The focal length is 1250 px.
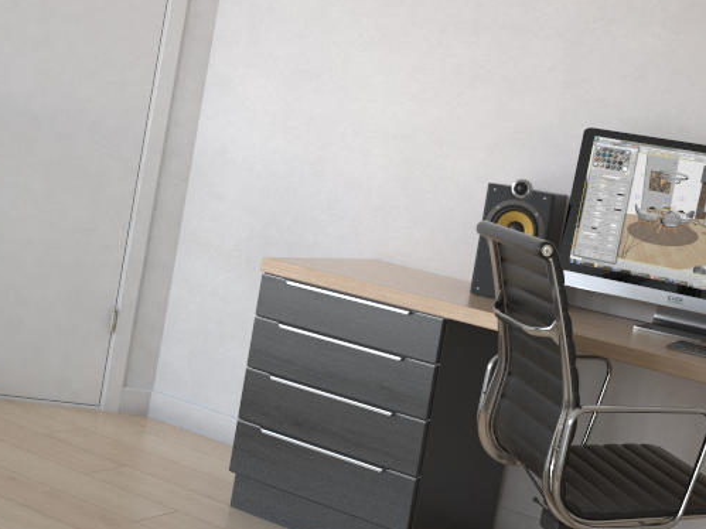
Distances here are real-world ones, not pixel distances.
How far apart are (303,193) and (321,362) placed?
36.7 inches

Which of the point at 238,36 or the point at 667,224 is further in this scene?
the point at 238,36

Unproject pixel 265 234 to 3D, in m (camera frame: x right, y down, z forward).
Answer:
(-0.31, -0.11, 4.43)

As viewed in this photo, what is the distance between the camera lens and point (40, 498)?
11.8 ft

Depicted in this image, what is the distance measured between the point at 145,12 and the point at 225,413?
1470mm

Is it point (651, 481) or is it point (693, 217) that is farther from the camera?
point (693, 217)

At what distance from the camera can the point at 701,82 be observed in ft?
11.8

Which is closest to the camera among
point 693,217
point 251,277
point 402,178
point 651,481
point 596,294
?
point 651,481

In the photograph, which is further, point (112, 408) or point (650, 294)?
point (112, 408)

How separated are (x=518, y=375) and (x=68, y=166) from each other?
2.12 meters

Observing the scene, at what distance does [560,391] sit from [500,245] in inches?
17.3

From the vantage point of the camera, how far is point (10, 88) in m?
4.45

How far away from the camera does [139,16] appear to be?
14.8ft

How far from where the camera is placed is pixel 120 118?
4541mm

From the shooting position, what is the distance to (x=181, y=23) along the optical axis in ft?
14.9

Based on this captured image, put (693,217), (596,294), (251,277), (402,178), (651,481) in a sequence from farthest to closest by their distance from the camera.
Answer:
(251,277) → (402,178) → (596,294) → (693,217) → (651,481)

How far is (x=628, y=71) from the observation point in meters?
3.70

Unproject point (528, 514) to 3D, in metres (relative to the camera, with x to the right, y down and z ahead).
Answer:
(0.53, 0.76, 3.88)

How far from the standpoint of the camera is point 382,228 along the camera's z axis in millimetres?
4169

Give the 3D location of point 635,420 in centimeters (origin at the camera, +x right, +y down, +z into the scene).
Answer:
(83, 45, 370)

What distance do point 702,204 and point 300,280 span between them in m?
1.15

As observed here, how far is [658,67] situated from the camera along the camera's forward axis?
3.65 meters

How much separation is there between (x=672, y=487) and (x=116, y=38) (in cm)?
259
